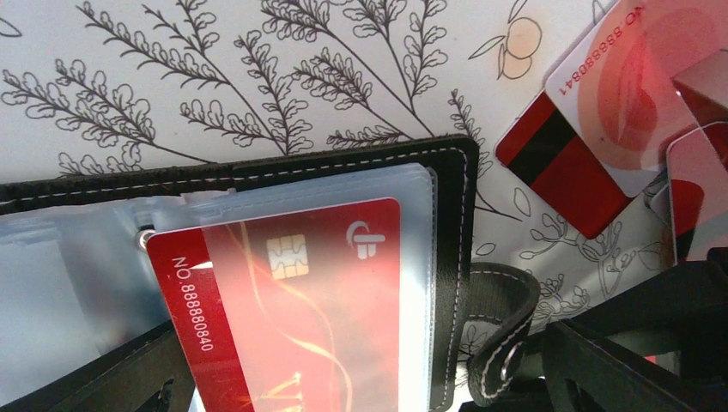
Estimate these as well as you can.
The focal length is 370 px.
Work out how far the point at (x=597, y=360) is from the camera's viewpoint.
Its depth is about 0.071 meters.
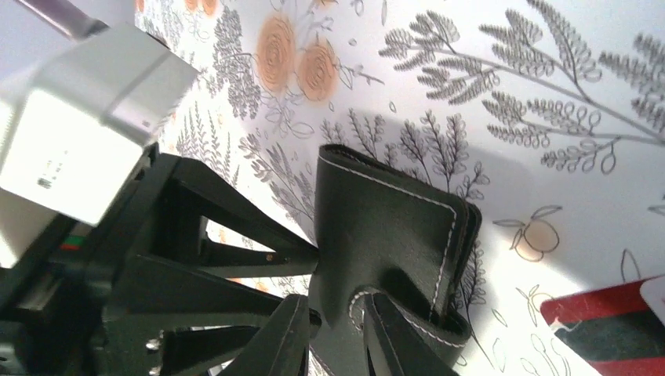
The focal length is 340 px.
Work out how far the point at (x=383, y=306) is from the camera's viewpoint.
Its depth is about 0.080 meters.
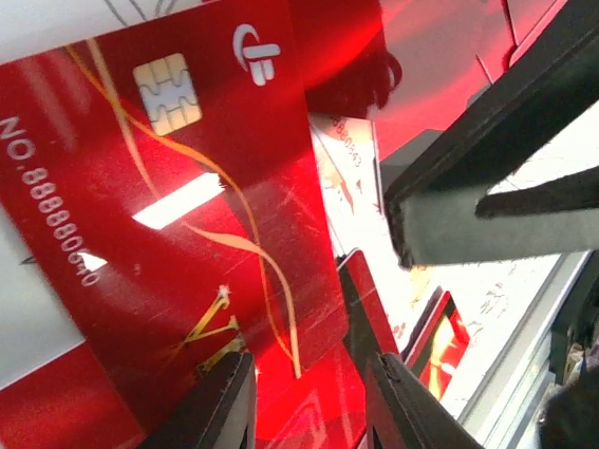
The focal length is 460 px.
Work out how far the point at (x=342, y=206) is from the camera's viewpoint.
Its depth is about 0.110 meters.
